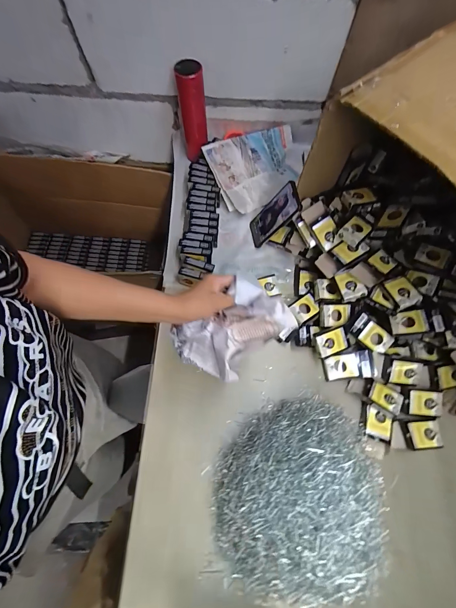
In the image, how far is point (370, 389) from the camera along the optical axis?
0.591 metres

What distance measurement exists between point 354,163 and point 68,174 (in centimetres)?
82.2

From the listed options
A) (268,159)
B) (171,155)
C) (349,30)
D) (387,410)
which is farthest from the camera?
(171,155)

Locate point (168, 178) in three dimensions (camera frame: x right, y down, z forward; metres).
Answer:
(-0.177, -0.377, 0.888)

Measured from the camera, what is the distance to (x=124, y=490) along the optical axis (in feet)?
3.871

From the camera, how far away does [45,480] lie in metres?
0.282

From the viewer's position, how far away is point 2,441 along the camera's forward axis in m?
0.244

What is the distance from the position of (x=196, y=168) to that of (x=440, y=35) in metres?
0.520

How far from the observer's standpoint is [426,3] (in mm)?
594

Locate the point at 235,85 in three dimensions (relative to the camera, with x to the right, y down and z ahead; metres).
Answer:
(0.020, -0.553, 0.752)

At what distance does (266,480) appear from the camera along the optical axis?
446 millimetres

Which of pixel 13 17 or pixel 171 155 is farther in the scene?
pixel 171 155

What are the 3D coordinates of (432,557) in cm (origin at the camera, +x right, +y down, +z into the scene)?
(38.1, 47.2, 53.2)

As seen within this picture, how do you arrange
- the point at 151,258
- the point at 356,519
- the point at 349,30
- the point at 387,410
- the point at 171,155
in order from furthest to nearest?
the point at 151,258, the point at 171,155, the point at 349,30, the point at 387,410, the point at 356,519

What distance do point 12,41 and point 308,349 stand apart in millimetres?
963

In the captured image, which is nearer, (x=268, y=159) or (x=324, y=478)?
(x=324, y=478)

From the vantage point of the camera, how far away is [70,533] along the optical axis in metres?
1.093

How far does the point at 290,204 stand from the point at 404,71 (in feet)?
0.882

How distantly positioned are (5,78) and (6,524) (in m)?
0.984

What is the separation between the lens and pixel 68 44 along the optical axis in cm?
66.7

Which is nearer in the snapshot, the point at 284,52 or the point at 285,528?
the point at 285,528

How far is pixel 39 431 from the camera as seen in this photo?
0.281 m

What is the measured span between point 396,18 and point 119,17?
1.881ft
